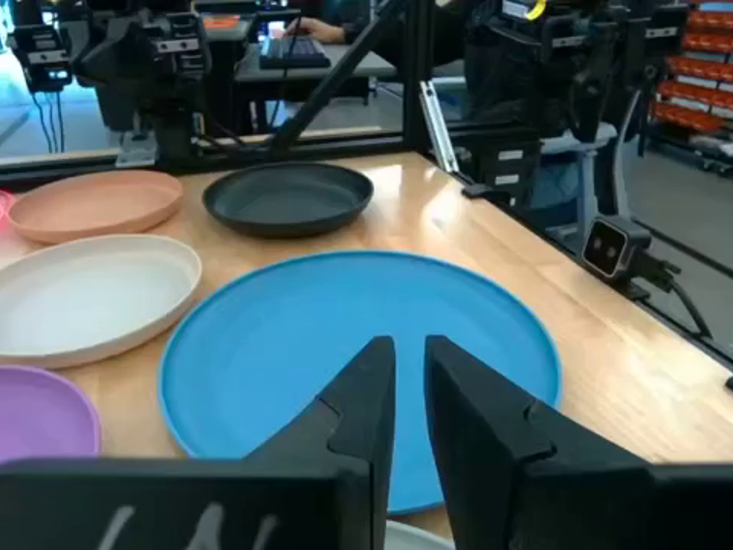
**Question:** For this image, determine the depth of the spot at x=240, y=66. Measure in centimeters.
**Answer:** It's roughly 113.0 cm from the lens.

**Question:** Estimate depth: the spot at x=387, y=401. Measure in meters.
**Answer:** Maybe 0.076 m.

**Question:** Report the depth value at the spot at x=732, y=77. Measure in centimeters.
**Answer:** Roughly 317.5 cm from the viewpoint.

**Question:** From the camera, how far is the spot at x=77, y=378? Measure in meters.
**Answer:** Somewhere near 0.338 m.

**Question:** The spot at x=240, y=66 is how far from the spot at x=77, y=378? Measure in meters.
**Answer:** It's about 0.967 m.

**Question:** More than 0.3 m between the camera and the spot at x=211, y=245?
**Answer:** yes

